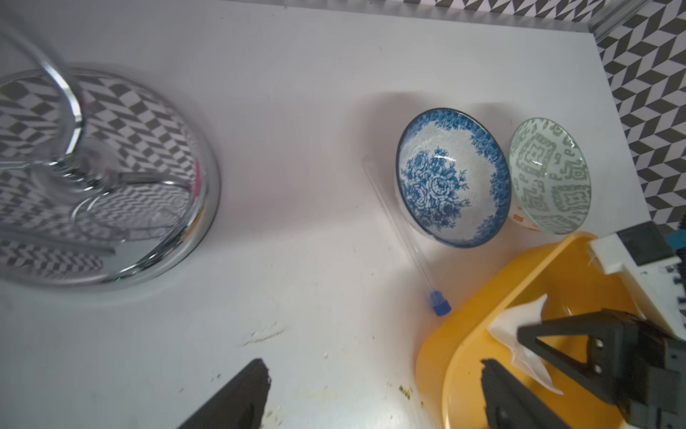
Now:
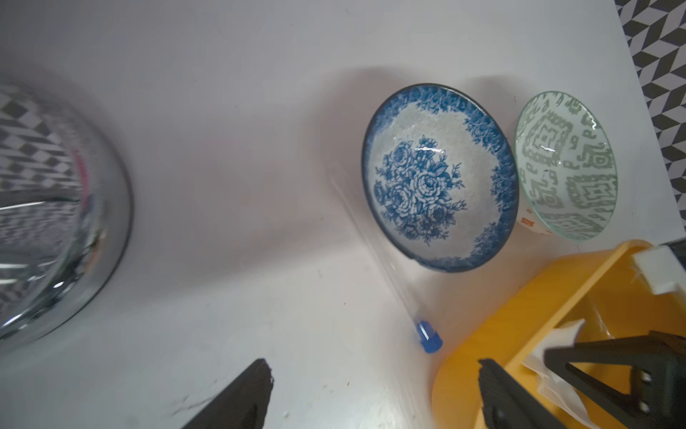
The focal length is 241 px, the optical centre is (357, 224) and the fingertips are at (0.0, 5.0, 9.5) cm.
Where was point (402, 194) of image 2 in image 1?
[420, 192]
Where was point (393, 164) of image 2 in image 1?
[413, 167]
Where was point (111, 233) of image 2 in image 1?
[208, 210]
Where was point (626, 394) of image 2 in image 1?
[584, 363]
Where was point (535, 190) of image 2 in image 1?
[526, 196]
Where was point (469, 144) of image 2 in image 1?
[473, 155]
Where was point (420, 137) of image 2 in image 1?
[435, 148]
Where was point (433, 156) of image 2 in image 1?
[445, 163]
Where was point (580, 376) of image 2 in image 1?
[548, 349]
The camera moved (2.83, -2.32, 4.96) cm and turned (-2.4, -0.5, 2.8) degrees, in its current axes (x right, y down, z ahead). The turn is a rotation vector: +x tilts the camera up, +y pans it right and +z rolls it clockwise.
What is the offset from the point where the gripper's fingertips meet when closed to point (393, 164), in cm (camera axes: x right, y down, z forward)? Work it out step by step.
Match in image 1: (413, 167)
Lens distortion: small
Corrected for the turn = (413, 167) rotated by (2.4, 0.5, -2.8) degrees = (413, 153)
Parallax in x = 413 - 393 = 20 px
Pixels from centre = 413 - 357 = 56 px
Depth = (focal length * move right - pixels from centre * move ahead) / parallax = (241 * 2.83 - 56 * 4.96) / 20 = (682.03 - 277.76) / 20 = 404.27 / 20 = 20.2 cm
Right of the camera ≈ 3.0 cm
Down from the camera ≈ -4.7 cm
Offset = (right, down, depth) - fingertips = (3.0, -4.7, 20.2) - (0.0, 5.0, 9.5) = (3.0, -9.7, 10.7) cm
Between the fingers? no
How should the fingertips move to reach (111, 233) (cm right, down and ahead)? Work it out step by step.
Match in image 1: (208, 210)
Lens distortion: small
Corrected for the turn = (208, 210) rotated by (2.4, 0.5, -2.8) degrees = (210, 207)
Parallax in x = 210 - 111 = 99 px
Pixels from centre = 210 - 357 = -147 px
Depth = (focal length * move right - pixels from centre * move ahead) / parallax = (241 * 2.83 - (-147) * 4.96) / 99 = (682.03 - (-729.12)) / 99 = 1411.15 / 99 = 14.3 cm
Right of the camera = (x - centre x) * depth / focal length = (111 - 357) * 14.3 / 241 = -14.6 cm
Down from the camera = (y - centre y) * depth / focal length = (233 - 224) * 14.3 / 241 = 0.5 cm
Offset = (right, down, depth) - fingertips = (-14.6, 0.5, 14.3) - (0.0, 5.0, 9.5) = (-14.6, -4.5, 4.8) cm
Between the fingers? no
